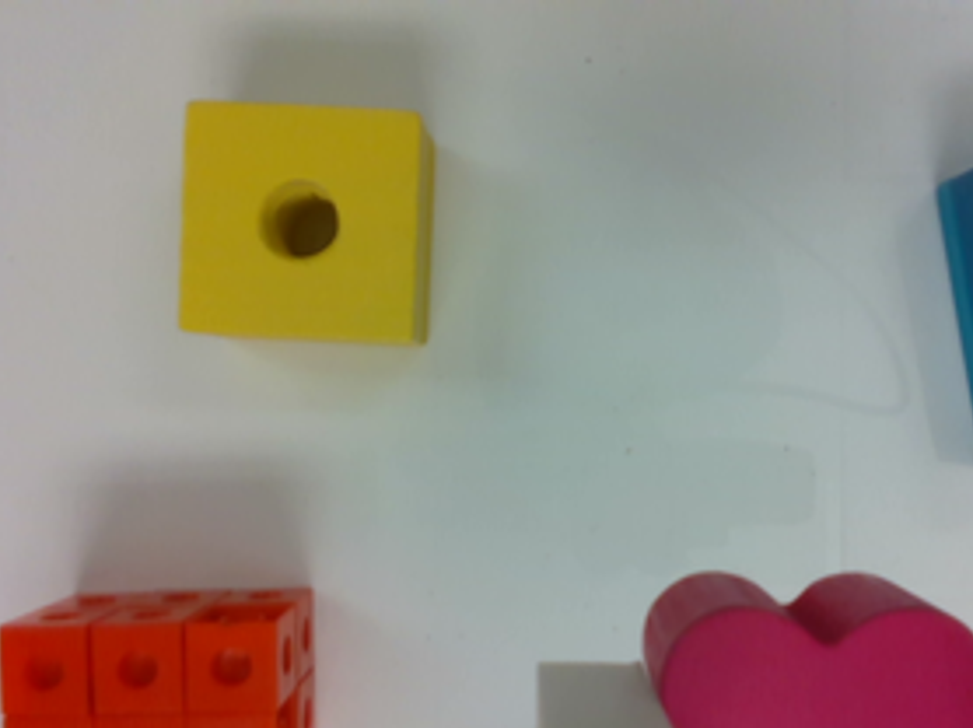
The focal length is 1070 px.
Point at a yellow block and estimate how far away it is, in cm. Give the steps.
Pixel: (306, 201)
Endpoints: (302, 336), (311, 108)
Apparent size = sqrt((311 - 302)**2 + (336 - 108)**2) = 228 px
Physical size ~ 4.8 cm
Depth = focal length * physical size / apparent size = 1070 * 4.8 / 228 = 22.5 cm
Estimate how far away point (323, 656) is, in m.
0.264
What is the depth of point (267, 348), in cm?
26.1
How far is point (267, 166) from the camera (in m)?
0.230
